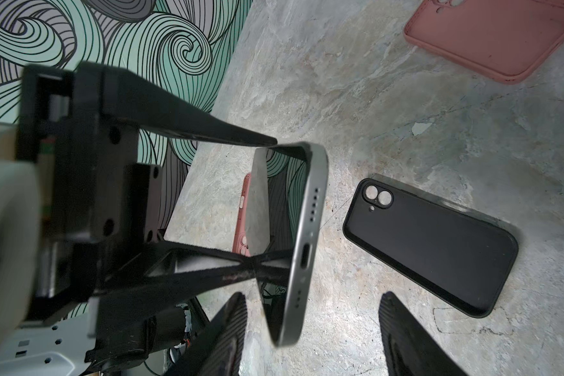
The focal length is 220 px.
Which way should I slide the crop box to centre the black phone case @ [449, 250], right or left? Right.
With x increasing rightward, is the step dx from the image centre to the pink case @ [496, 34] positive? Yes.
